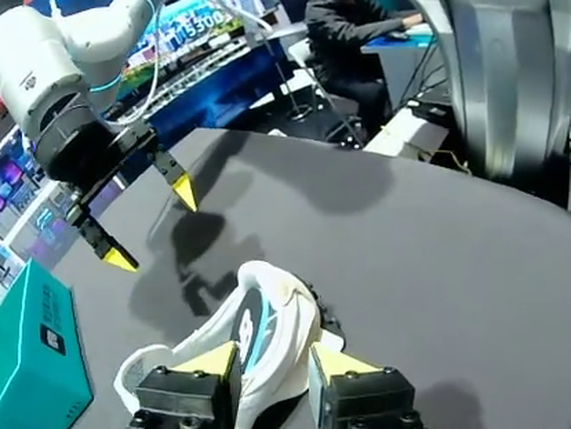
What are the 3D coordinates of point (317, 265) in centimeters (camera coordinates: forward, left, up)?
(34.8, -3.9, -6.1)

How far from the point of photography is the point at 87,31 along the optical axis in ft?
0.915

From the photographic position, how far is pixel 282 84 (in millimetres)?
2751

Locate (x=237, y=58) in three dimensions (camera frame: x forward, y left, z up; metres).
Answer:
(2.373, 0.430, 1.428)

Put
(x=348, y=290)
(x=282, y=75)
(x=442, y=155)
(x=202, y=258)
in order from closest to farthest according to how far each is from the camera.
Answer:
(x=348, y=290)
(x=202, y=258)
(x=442, y=155)
(x=282, y=75)

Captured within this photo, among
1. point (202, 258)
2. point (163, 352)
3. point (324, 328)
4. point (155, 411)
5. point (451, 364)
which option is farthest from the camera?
point (202, 258)

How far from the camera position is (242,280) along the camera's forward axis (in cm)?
23.3

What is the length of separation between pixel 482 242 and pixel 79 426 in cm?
63.6

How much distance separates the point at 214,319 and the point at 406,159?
0.354 meters

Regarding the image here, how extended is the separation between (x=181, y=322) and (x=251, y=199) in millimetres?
237

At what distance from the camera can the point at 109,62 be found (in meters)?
0.314

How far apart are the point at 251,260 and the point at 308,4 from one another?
4.541ft

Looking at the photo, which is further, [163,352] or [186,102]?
[186,102]

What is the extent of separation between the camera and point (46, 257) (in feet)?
11.144

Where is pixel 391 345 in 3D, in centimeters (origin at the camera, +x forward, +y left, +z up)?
(24.3, -10.0, -12.2)

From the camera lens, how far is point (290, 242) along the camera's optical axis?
0.395m

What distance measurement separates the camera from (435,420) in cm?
17.6

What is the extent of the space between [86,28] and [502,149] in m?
0.817

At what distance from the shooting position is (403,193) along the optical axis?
37.3 centimetres

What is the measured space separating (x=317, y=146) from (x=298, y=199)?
0.458ft

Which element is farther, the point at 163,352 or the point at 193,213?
the point at 193,213

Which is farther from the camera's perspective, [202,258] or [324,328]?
[202,258]

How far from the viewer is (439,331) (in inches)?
9.11
